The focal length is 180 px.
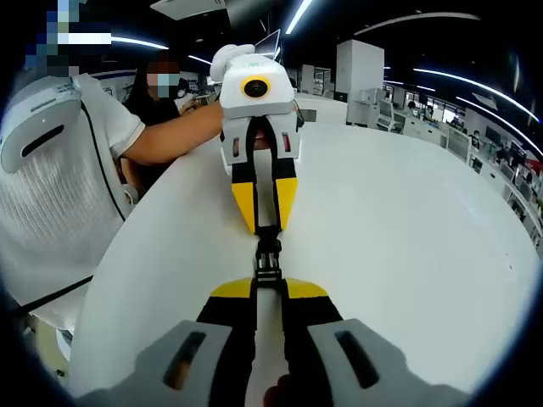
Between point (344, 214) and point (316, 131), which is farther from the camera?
point (316, 131)

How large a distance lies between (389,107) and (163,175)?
11.834 ft

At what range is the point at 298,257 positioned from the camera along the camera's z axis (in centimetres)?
14.8

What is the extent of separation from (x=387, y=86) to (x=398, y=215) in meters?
6.247

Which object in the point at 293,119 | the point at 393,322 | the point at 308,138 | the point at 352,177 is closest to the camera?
the point at 393,322

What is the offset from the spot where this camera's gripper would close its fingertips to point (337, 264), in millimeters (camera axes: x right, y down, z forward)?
(46, -2, 13)

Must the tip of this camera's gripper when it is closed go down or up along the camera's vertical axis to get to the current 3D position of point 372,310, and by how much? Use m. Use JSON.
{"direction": "down", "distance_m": 0.027}

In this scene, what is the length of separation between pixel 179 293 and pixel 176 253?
4.4 centimetres

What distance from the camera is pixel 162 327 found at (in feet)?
0.294

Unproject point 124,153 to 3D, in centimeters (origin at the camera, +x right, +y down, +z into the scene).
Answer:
(-32.3, -10.9, 28.4)

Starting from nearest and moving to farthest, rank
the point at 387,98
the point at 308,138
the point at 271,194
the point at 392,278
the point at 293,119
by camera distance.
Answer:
the point at 392,278
the point at 293,119
the point at 271,194
the point at 308,138
the point at 387,98

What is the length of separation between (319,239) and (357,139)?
40.5cm

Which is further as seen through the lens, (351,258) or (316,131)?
(316,131)

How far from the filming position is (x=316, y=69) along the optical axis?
4.424m

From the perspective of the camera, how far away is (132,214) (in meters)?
0.193

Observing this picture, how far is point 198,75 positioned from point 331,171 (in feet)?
20.523

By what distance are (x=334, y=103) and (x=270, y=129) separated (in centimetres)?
205.1

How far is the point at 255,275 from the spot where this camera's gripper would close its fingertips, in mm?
24

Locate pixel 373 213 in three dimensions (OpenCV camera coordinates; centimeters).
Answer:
(12.5, 1.3, 19.2)

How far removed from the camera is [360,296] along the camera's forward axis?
11.3 centimetres

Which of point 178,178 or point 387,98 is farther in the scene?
point 387,98

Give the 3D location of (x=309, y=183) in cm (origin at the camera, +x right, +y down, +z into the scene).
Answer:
(5.3, -2.7, 24.5)

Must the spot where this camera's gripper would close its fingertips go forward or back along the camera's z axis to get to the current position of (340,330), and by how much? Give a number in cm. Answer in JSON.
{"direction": "back", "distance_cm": 7.6}

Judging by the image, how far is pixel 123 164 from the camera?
568mm

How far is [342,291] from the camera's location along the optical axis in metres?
0.119

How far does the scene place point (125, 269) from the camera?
0.125 m

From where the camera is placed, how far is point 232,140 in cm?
17.0
